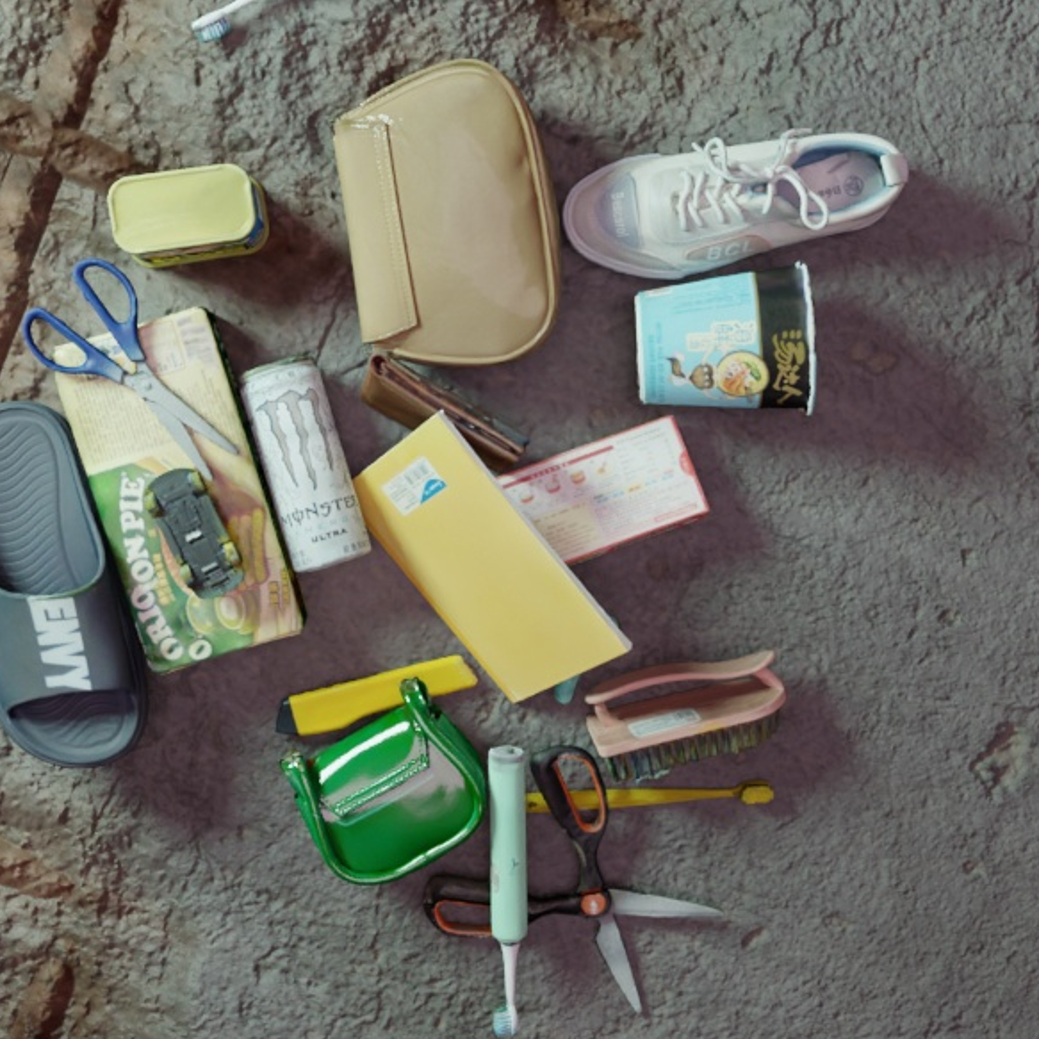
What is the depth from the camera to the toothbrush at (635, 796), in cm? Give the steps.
Edges: (526, 801), (773, 791)
Actual size across the view ≈ 18.4 cm
Apparent size = √((773 - 526)² + (801 - 791)²) = 247 px
Focal length ≈ 1640 px
Depth = focal length × actual size / apparent size = 1640 × 18.4 / 247 = 122.2 cm
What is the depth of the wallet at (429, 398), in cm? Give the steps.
Edges: (366, 370), (516, 466)
Actual size across the view ≈ 12.4 cm
Apparent size = √((516 - 366)² + (466 - 370)²) = 178 px
Depth = focal length × actual size / apparent size = 1640 × 12.4 / 178 = 114.2 cm
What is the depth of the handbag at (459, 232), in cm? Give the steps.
Edges: (451, 60), (451, 366)
Actual size across the view ≈ 21.2 cm
Apparent size = 366 - 60 = 306 px
Depth = focal length × actual size / apparent size = 1640 × 21.2 / 306 = 113.6 cm
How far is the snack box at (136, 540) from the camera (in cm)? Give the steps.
Edges: (142, 322), (247, 650)
Actual size across the view ≈ 24.3 cm
Apparent size = √((247 - 142)² + (650 - 322)²) = 344 px
Depth = focal length × actual size / apparent size = 1640 × 24.3 / 344 = 115.8 cm
